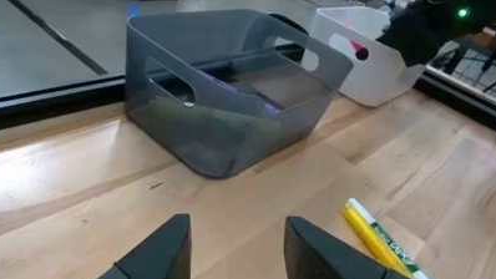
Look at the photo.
The gripper, to aim squarely at the yellow-green marker near (393, 243), must move in the image down.
To line up with the yellow-green marker near (393, 243), the gripper must shift right.
The forward distance from the fingertips along the gripper's axis to the yellow-green marker near (393, 243) is 17.2 cm.
